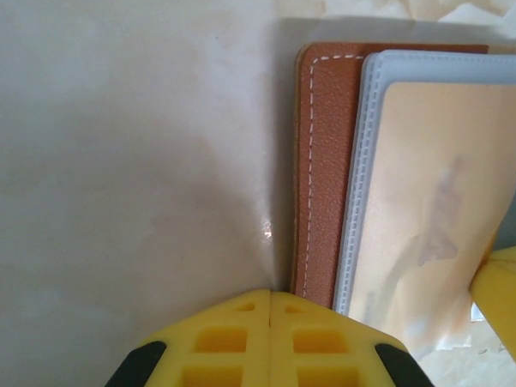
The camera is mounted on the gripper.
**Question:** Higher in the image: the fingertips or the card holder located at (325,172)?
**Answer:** The card holder located at (325,172) is higher in the image.

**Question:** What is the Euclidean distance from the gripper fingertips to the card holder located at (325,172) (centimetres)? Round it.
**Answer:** About 4 centimeters from the card holder located at (325,172).

